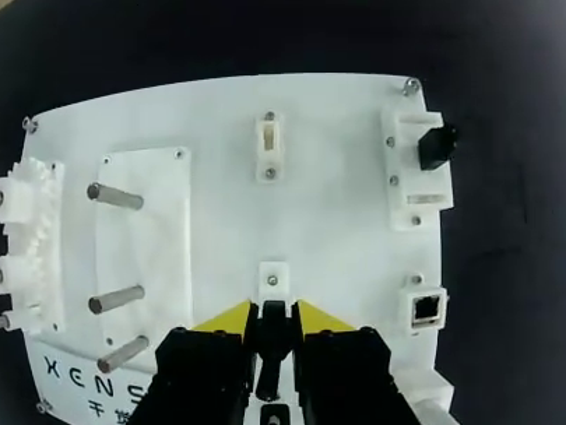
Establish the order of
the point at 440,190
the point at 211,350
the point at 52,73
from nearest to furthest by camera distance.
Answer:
the point at 211,350, the point at 440,190, the point at 52,73

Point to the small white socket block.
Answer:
(271, 281)

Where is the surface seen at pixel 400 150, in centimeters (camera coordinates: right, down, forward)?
(5.7, -3.0, 13.5)

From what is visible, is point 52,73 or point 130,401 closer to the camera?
point 130,401

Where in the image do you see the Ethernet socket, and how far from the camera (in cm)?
(425, 311), 13.1 cm

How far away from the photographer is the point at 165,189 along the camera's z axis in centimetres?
15.2

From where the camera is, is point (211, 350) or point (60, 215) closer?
point (211, 350)

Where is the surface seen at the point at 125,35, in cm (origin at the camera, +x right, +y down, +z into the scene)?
(-12.5, -13.6, 17.7)

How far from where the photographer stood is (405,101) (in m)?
0.16

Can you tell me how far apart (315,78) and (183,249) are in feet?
0.40

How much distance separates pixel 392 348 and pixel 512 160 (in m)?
0.15

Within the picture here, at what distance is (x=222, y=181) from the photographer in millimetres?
157

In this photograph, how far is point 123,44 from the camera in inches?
6.93

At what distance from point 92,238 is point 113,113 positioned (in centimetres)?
8.1

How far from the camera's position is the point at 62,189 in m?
0.16

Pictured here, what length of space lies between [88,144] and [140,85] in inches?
2.10

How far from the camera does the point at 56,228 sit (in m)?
0.16

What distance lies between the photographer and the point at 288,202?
155 mm

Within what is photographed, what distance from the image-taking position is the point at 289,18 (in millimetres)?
172

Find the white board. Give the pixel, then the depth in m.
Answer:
(331,193), 0.155 m

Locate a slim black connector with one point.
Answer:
(271, 354)
